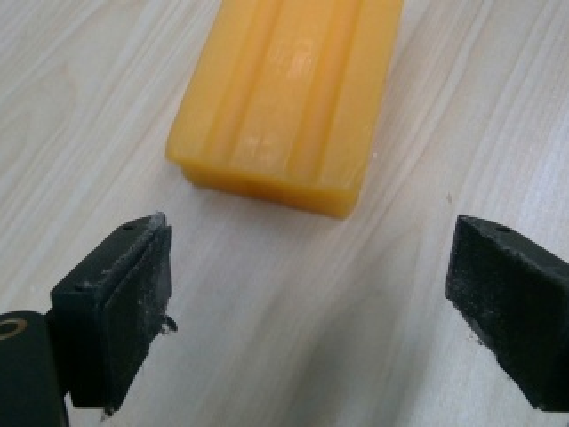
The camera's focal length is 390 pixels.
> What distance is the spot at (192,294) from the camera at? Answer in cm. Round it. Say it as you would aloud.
Fifteen centimetres
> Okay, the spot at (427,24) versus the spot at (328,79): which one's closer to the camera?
The spot at (328,79)
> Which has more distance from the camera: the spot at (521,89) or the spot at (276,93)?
The spot at (521,89)
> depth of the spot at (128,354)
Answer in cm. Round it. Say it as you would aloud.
Seven centimetres
